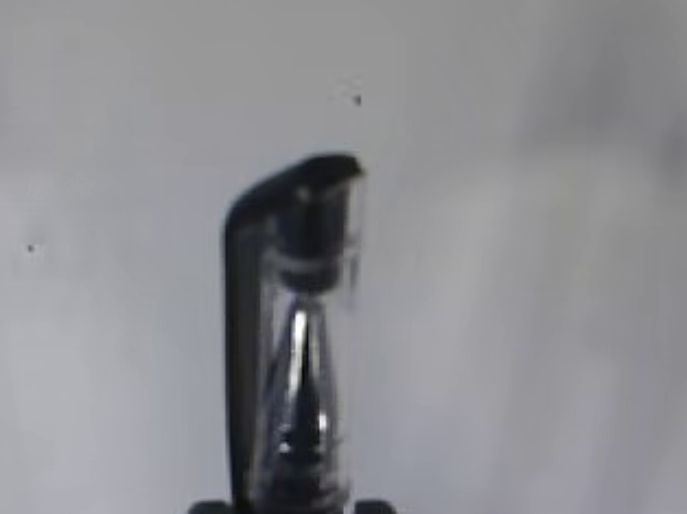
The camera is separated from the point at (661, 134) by 19.0 cm.
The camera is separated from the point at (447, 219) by 19.3 cm.
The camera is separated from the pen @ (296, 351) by 10.3 cm.
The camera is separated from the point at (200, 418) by 19.8 cm.
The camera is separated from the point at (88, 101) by 19.2 cm.
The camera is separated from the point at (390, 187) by 19.3 cm.
